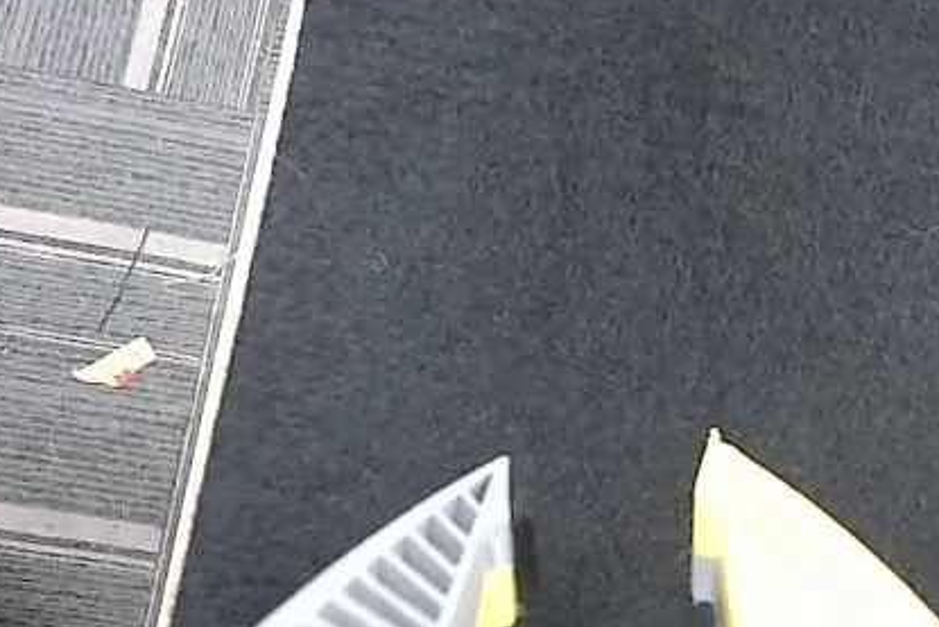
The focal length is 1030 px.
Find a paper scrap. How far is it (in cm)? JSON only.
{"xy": [114, 367], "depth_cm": 88.6}
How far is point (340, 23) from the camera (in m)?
0.176
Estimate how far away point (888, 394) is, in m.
0.177
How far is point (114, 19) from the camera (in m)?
0.926
